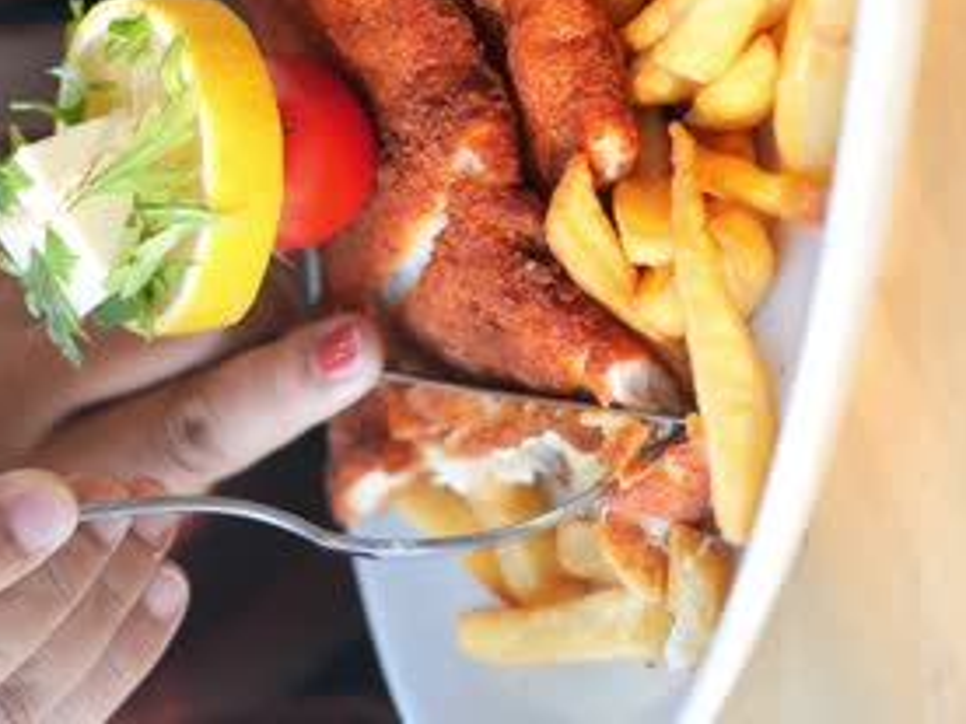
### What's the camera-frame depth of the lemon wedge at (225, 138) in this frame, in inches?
16.1

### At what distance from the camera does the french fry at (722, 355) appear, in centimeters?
39.3

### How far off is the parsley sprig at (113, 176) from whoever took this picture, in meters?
0.400

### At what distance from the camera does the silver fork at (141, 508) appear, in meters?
0.444

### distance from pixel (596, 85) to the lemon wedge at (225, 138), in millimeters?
59

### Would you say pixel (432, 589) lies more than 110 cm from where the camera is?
no

